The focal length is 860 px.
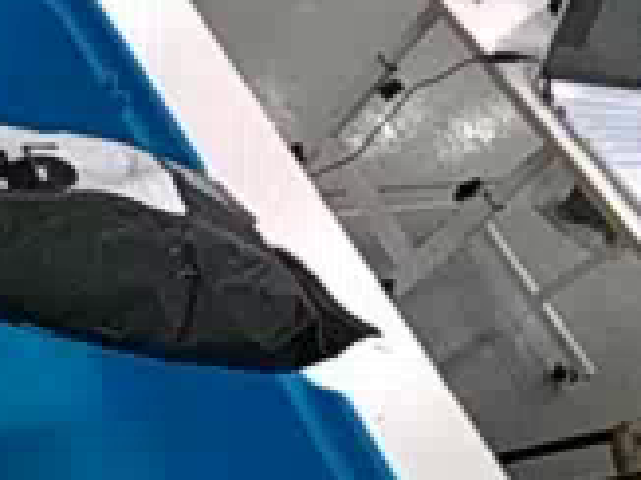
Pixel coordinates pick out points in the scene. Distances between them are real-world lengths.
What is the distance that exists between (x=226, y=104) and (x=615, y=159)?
72.0 centimetres

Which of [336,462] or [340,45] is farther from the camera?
[340,45]

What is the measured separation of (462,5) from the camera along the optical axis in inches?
45.70

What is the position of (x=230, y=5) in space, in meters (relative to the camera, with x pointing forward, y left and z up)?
(2.422, 0.264, 0.670)

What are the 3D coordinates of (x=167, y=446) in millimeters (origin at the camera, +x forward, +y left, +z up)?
(297, 55, -73)

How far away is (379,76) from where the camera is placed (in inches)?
51.13

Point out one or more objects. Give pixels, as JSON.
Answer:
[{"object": "packet", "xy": [131, 277]}]

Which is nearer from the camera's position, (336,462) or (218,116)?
(336,462)

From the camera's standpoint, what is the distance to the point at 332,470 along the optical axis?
270 mm

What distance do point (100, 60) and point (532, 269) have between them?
2.323m

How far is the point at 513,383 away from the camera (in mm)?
2090

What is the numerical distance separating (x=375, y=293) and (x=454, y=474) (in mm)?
104

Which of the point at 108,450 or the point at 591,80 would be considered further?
the point at 591,80

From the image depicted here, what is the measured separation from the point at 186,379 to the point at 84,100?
0.373 ft

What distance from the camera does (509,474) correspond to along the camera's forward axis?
185.9 centimetres

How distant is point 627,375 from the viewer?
8.406ft

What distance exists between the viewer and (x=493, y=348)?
83.82 inches

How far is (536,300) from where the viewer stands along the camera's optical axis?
7.322 feet
